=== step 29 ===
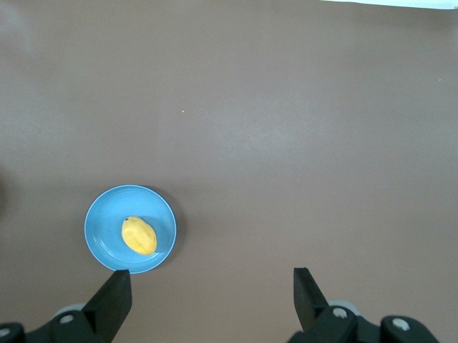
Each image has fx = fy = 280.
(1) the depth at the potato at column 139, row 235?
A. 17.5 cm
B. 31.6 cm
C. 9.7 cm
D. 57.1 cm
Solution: D.
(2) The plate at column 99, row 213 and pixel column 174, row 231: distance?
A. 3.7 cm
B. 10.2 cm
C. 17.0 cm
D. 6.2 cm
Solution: C.
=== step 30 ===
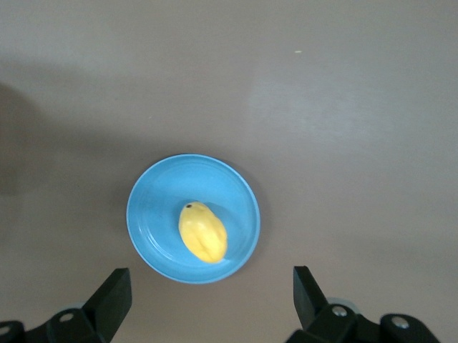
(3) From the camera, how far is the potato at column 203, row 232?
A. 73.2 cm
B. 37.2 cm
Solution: B.
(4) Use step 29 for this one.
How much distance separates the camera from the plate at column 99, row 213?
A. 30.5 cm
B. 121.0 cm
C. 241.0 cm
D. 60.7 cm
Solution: D.
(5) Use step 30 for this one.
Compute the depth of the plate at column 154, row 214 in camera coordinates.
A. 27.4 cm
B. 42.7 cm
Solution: B.
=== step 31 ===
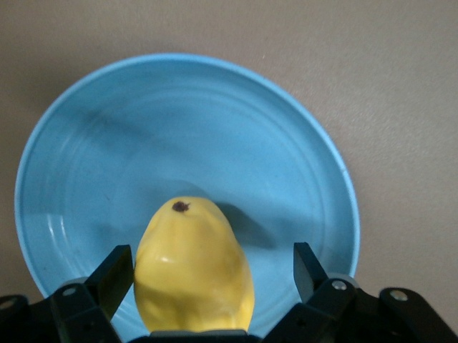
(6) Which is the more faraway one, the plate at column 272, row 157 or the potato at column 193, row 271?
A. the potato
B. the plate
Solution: B.
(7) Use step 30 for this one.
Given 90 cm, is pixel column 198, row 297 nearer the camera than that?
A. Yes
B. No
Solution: A.
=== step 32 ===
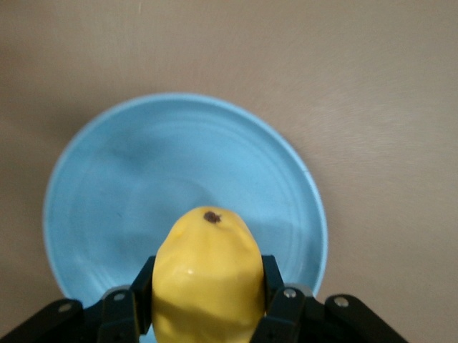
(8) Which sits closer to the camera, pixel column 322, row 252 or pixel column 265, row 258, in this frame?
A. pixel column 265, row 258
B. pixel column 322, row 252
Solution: A.
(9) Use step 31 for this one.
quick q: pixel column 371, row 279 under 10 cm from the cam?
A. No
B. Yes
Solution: A.
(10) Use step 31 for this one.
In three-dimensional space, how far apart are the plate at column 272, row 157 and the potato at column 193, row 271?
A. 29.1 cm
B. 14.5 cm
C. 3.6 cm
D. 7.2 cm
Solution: D.
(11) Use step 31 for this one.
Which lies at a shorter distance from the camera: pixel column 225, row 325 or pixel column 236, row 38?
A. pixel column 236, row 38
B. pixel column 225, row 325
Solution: B.
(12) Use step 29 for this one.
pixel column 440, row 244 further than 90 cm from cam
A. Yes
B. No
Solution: B.
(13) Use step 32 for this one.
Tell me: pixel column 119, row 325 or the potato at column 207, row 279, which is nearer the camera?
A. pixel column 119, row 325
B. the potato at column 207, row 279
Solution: A.
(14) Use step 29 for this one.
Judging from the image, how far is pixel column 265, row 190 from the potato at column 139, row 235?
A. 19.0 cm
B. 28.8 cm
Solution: B.
